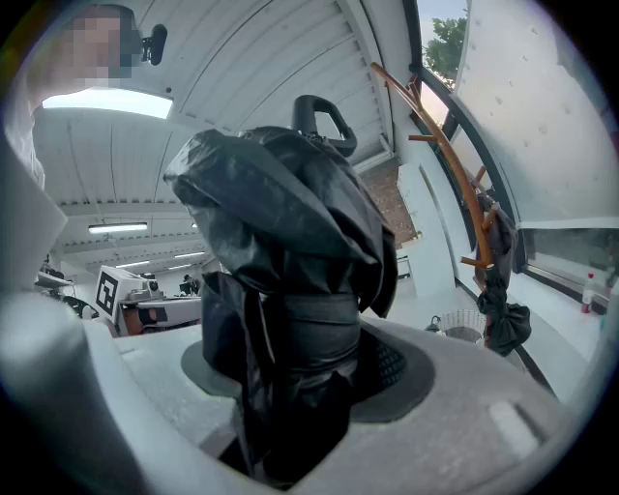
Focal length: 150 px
The folded umbrella at [281, 223] appears at a camera distance of seven centimetres.
Pixel [387, 132] appears at a camera distance of two hundred one centimetres.
Measured from the camera, pixel [240, 228] is eight centimetres away.
From the lens, pixel [322, 125] is about one hundred eighty-one centimetres away.
